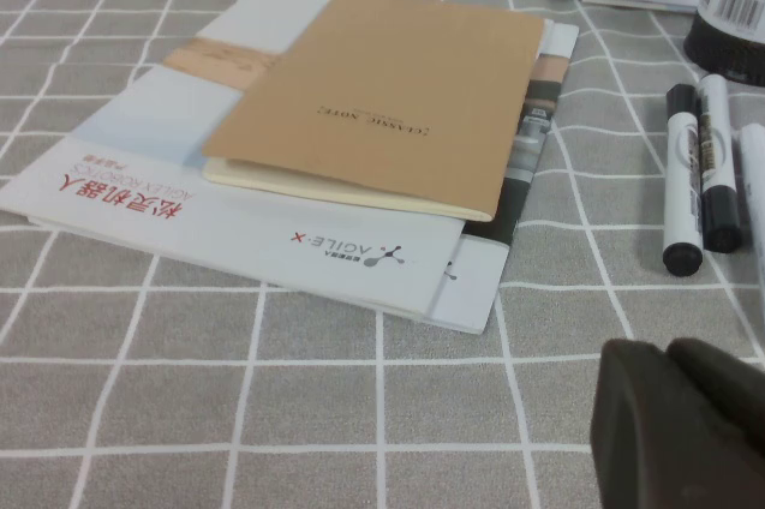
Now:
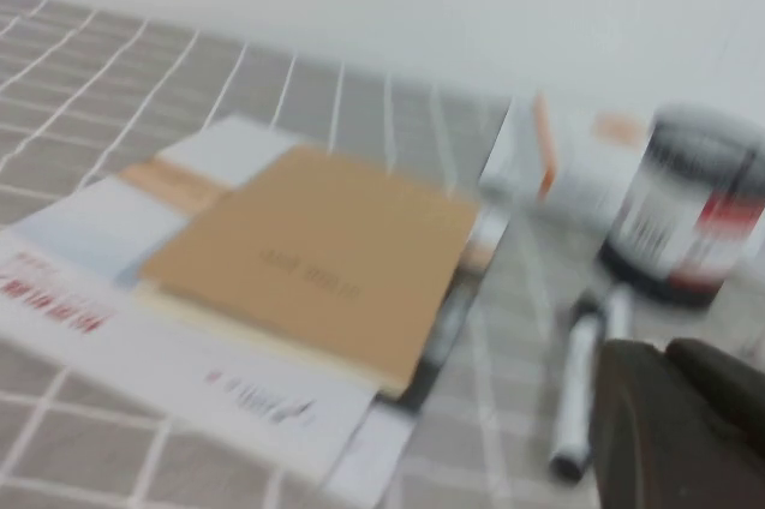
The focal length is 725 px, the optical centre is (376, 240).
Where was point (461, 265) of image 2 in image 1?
[534, 82]
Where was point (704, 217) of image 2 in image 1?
out of view
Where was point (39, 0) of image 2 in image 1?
out of view
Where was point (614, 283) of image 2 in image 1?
[709, 64]
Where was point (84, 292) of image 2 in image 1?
[157, 180]
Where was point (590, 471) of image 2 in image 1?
[707, 258]
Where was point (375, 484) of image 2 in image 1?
[480, 309]
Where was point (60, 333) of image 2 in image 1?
[144, 222]
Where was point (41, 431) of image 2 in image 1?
[147, 314]
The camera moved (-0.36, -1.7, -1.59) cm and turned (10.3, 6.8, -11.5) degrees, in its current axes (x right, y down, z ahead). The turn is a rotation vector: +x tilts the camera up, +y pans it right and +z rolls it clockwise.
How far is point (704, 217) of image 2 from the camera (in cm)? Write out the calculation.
Same point in image 1: out of view, so can't triangulate
Depth ≈ 44.8 cm
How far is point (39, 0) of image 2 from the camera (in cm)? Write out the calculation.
Same point in image 1: out of view, so can't triangulate
Depth ≈ 74.2 cm
